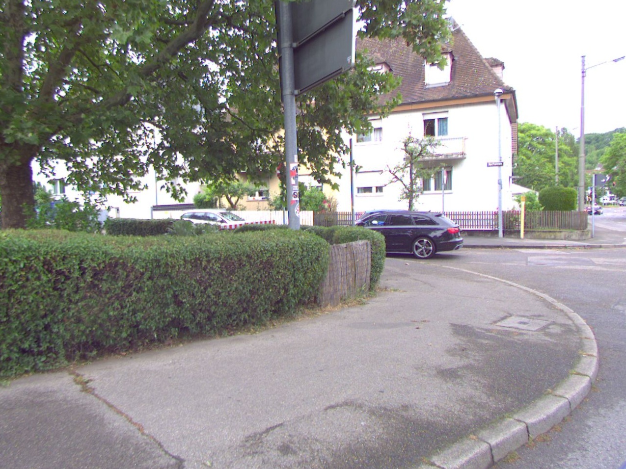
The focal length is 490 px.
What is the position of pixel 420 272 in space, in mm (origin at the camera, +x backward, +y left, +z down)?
(-11087, -2308, 785)

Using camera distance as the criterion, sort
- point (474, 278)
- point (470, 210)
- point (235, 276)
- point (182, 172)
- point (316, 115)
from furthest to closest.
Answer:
point (470, 210) > point (182, 172) > point (474, 278) > point (316, 115) > point (235, 276)

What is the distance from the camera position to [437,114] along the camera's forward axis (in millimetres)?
26955

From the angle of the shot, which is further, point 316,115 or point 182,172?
point 182,172

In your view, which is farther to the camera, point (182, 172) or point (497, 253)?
point (497, 253)

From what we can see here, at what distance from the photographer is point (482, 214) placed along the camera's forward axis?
74.5 ft

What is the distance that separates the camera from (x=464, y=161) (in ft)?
87.1

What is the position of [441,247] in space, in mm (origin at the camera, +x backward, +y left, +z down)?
(-15700, -3892, 388)

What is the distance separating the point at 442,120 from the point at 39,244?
2601 centimetres

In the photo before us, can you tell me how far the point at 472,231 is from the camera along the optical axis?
74.9 ft

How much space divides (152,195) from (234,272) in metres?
31.7

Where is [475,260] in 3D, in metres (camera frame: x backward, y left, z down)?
(-14.94, -4.65, 0.70)

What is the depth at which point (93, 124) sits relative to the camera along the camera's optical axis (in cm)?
665

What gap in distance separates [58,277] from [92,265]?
281mm

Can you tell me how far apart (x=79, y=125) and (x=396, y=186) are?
2253 cm

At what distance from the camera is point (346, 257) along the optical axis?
733 cm

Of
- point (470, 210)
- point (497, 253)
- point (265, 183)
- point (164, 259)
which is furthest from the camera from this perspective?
point (470, 210)

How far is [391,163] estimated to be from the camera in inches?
1101

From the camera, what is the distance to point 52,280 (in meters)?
3.67

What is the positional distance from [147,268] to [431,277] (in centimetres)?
720

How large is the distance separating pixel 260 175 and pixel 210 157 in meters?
2.40

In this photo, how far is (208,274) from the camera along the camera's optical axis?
4.78 m

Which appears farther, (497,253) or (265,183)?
(497,253)
